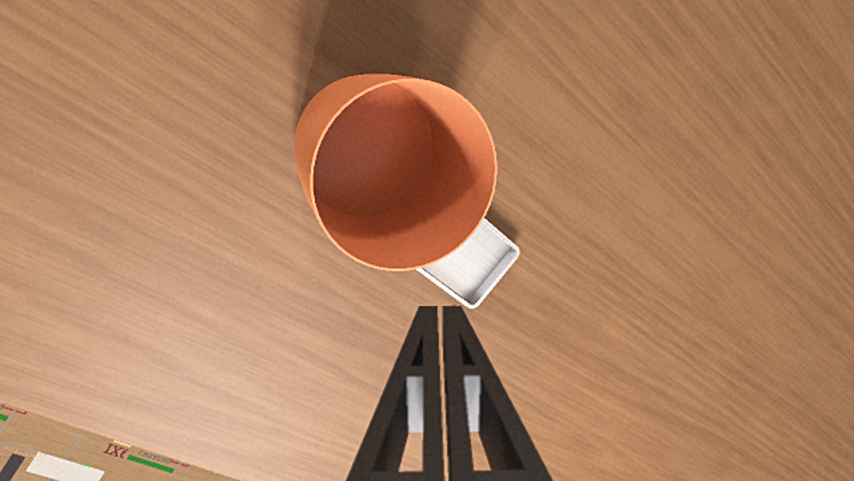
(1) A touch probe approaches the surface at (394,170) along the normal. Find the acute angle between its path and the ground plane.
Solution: 90°
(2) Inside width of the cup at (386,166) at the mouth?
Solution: 8.1 cm
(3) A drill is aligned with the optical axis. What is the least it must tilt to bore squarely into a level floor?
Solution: 28°
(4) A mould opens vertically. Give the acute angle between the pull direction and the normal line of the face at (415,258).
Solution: 89°
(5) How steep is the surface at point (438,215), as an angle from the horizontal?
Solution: 88°
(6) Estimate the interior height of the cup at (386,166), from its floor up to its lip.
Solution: 7.1 cm
